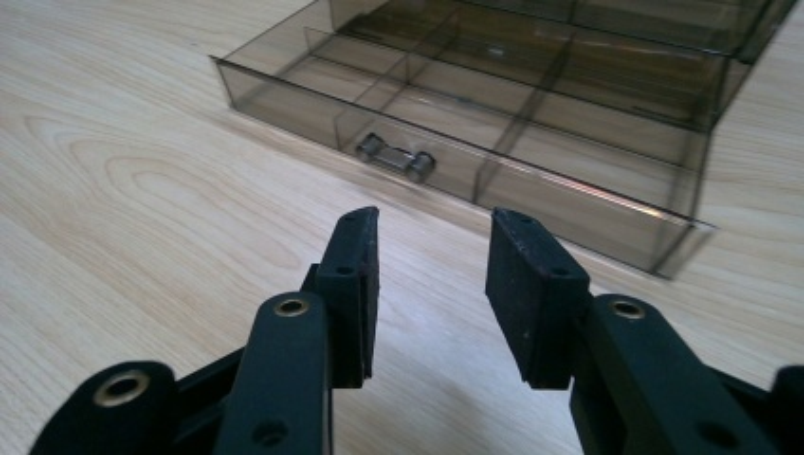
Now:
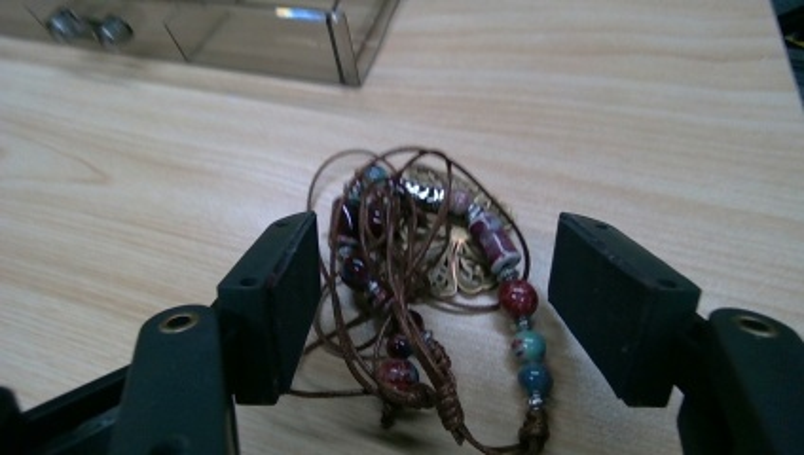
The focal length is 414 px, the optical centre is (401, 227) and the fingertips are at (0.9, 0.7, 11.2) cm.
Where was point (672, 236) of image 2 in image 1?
out of view
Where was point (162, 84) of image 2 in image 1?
[449, 221]
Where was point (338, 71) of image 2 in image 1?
[655, 260]
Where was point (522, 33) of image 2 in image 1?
out of view
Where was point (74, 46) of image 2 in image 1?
[358, 159]
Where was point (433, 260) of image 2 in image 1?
out of view
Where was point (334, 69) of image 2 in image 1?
[649, 256]
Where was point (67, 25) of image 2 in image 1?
[370, 146]
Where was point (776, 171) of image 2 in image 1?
out of view
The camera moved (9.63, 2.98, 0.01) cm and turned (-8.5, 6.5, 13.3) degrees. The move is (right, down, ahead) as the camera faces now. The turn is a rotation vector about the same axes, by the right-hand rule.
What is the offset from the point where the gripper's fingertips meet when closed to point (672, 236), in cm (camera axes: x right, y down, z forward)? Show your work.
Same point in image 1: out of view, so can't triangulate
Depth by eye ~ 11.9 cm
Right of the camera = (x - centre x) * depth / focal length = (672 - 401) * 11.9 / 414 = 7.8 cm
Down from the camera = (y - centre y) * depth / focal length = (236 - 227) * 11.9 / 414 = 0.3 cm
From the fingertips = (right, down, depth) - fingertips = (7.8, 0.3, 11.9) - (0.9, 0.7, 11.2) = (6.9, -0.4, 0.7) cm
Between the fingers? no
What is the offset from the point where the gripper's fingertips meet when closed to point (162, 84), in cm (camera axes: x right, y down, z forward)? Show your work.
Same point in image 1: (449, 221)
Lens distortion: small
Corrected for the turn = (449, 221) rotated by (8.5, -6.5, -13.3) degrees = (393, 154)
Parallax in x = 393 - 162 = 231 px
Pixels from centre = 393 - 401 = -8 px
Depth = (focal length * move right - pixels from centre * move ahead) / parallax = (414 * 9.63 - (-8) * 0.01) / 231 = (3986.82 - (-0.08)) / 231 = 3986.9 / 231 = 17.3 cm
Right of the camera = (x - centre x) * depth / focal length = (162 - 401) * 17.3 / 414 = -10.0 cm
Down from the camera = (y - centre y) * depth / focal length = (84 - 227) * 17.3 / 414 = -6.0 cm
From the fingertips = (right, down, depth) - fingertips = (-10.0, -6.0, 17.3) - (0.9, 0.7, 11.2) = (-10.9, -6.7, 6.1) cm
Between the fingers? no
